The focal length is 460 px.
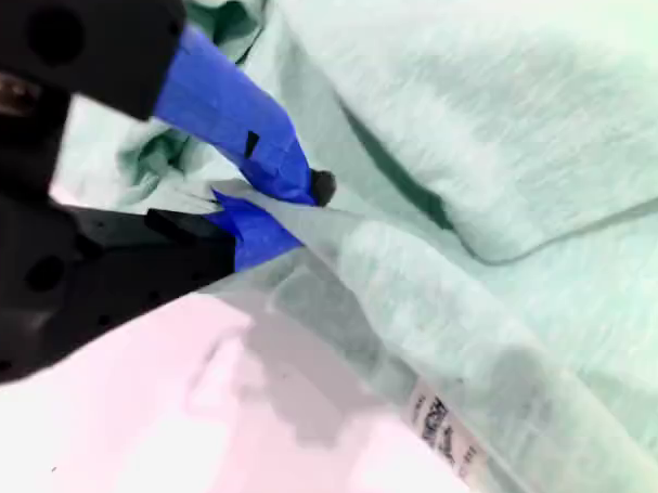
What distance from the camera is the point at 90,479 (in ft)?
0.635

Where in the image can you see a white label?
[444,429]

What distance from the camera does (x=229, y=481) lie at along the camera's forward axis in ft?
0.501

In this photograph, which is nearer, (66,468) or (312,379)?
(312,379)

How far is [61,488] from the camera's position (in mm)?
205

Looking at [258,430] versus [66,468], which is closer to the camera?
[258,430]

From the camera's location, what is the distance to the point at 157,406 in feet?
0.568

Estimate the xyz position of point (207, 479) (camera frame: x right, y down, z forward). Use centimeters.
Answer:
(-3.9, 8.2, 15.8)

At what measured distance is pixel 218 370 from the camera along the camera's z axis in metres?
0.157

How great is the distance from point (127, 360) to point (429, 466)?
12.2 cm

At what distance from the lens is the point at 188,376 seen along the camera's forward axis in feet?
0.542

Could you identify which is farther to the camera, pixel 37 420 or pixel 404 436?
pixel 37 420

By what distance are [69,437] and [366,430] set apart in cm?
14.2

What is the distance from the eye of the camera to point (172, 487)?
16.7 cm

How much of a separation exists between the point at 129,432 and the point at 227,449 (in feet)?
0.162

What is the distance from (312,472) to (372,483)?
0.019 metres

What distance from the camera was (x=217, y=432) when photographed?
156 mm

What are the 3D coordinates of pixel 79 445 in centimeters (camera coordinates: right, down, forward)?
(-9.9, 8.7, 19.9)
